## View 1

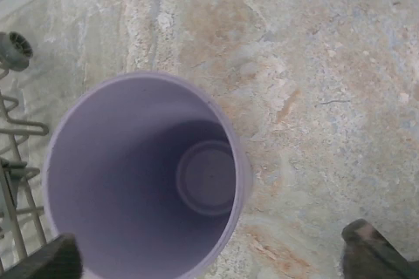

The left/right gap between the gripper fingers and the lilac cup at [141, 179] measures 4.2 centimeters left.
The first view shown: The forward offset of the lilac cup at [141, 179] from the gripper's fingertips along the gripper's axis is 10.2 centimeters.
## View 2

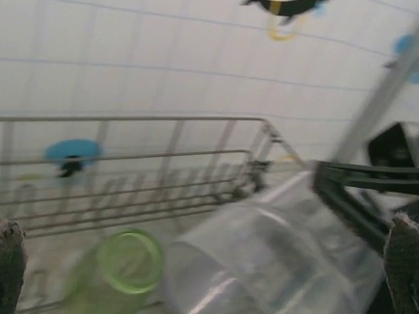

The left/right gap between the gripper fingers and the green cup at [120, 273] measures 7.6 centimeters left.
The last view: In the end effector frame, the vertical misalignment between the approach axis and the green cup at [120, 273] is 21.9 centimeters down.
